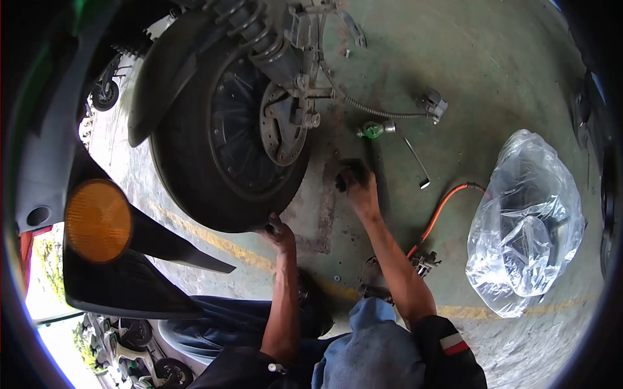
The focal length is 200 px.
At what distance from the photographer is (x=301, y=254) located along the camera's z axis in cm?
61.1

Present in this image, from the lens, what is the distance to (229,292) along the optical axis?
731 millimetres

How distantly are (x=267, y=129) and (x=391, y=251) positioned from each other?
0.320 meters

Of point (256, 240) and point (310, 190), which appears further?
point (256, 240)

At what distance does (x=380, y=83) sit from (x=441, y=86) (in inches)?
7.54

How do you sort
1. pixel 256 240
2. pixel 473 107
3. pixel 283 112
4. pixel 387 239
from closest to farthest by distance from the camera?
pixel 283 112, pixel 387 239, pixel 473 107, pixel 256 240

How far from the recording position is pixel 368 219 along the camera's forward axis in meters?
0.380

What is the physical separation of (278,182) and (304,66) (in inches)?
9.96

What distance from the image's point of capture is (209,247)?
29.88 inches

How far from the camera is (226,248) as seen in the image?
2.385 ft

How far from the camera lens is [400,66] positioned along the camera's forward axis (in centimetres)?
47.7

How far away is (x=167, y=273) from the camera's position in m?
0.934

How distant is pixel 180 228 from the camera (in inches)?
33.31

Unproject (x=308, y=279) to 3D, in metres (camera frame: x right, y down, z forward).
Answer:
(-0.011, 0.279, 0.606)

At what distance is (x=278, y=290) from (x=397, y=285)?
26.2cm

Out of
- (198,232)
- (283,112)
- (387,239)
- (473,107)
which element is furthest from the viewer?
(198,232)

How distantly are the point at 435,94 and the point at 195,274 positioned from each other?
1.199 meters

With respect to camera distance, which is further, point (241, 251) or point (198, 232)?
point (198, 232)

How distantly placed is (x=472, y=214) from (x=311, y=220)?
48.6cm

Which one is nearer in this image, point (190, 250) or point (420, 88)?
point (190, 250)

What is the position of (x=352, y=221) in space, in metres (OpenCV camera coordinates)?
(0.114, 0.080, 0.551)

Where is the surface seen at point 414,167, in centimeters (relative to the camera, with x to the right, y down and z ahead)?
(27.7, -7.0, 48.9)

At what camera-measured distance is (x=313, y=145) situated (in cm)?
58.8
